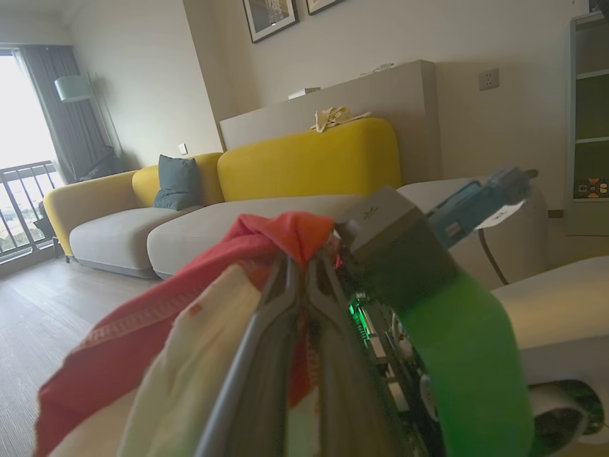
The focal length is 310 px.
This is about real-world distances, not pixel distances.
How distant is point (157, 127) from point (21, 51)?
1.391 metres

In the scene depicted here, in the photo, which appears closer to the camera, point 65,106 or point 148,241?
point 148,241

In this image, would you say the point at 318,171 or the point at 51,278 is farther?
the point at 51,278

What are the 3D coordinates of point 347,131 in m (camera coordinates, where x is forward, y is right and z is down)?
(1.301, 0.180, -0.411)

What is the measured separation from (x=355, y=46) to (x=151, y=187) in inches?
64.96

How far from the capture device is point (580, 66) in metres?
1.084

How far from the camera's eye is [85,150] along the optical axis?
2.859m

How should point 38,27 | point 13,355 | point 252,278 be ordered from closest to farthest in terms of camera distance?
1. point 252,278
2. point 13,355
3. point 38,27

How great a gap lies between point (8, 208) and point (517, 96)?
12.230 ft

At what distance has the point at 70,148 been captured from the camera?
276.9cm

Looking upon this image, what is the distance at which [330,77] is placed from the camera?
1790 millimetres

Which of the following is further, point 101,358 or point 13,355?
point 13,355

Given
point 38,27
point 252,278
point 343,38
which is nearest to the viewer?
point 252,278

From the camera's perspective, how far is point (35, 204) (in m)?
2.743

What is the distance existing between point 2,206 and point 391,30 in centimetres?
327.7

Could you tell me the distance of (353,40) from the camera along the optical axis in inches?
64.51

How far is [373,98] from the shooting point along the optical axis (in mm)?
1417

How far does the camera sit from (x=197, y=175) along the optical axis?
1.838 m

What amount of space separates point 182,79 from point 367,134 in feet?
5.052

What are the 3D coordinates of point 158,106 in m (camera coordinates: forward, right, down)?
(2.367, -1.126, -0.936)

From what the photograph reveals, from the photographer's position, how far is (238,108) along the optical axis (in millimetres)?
2241

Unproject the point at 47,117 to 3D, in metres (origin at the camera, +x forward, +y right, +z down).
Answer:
(2.624, -2.224, -0.962)

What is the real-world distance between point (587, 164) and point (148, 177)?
98.32 inches
